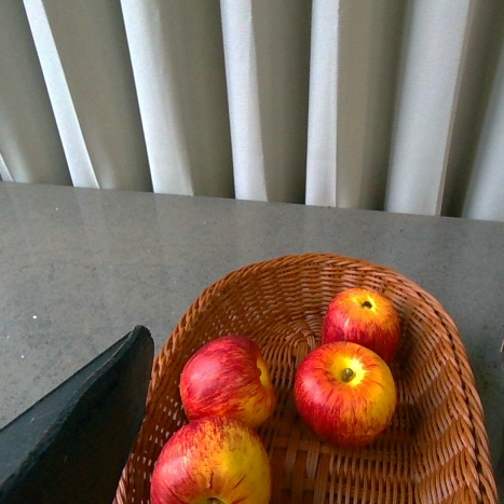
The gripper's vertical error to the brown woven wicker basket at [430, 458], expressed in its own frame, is 21cm down.
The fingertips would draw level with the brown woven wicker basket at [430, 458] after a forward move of 11cm.
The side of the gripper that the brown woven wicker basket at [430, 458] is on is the right.
